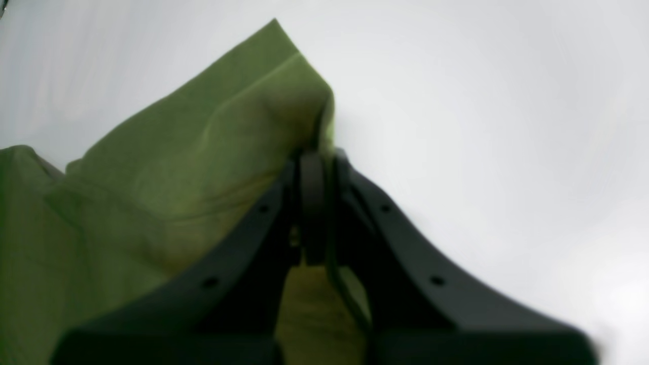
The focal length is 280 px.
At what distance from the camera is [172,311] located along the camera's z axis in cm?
5.1

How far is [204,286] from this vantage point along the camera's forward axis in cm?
5.8

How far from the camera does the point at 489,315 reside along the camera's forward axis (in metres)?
0.05

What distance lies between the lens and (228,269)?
0.204ft

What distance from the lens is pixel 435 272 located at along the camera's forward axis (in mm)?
60

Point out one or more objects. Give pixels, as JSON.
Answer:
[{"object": "t-shirt", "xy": [203, 151]}, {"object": "table", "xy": [482, 127]}]

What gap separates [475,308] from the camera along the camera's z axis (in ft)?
0.17

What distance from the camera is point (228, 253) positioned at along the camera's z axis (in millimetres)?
67

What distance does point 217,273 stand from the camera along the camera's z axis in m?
0.06
